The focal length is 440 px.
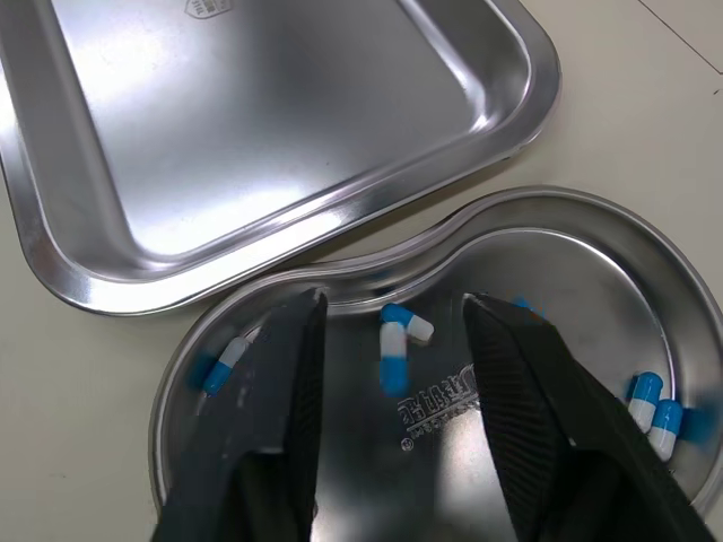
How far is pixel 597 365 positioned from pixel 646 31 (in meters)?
0.17

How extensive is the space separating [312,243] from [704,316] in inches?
4.87

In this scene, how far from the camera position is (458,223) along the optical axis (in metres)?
0.15

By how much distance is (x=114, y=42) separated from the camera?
0.690 ft

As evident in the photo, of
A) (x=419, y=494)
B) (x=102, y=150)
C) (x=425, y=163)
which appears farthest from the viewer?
(x=102, y=150)

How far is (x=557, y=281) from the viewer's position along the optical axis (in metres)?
0.16

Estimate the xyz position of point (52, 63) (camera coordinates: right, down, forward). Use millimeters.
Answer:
(-144, -97, 202)

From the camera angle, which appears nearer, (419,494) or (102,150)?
(419,494)

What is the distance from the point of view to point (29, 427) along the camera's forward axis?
14.7 cm

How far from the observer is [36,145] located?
0.17 metres

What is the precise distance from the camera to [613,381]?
0.494ft

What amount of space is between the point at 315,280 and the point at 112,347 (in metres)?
0.08

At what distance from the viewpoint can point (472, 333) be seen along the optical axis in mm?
99

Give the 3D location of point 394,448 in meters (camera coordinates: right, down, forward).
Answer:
(0.010, 0.056, 0.141)

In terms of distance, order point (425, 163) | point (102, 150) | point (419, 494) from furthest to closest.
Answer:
point (102, 150), point (425, 163), point (419, 494)

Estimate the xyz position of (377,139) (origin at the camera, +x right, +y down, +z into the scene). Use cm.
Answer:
(0.6, -5.7, 18.9)

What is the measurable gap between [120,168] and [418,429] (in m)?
0.16

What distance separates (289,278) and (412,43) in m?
0.14

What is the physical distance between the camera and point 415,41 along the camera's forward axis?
0.21m

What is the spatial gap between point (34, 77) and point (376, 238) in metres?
0.16

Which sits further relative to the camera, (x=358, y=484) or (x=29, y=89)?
(x=29, y=89)

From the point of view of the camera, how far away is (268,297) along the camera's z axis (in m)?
0.14

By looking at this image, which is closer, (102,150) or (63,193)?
(63,193)
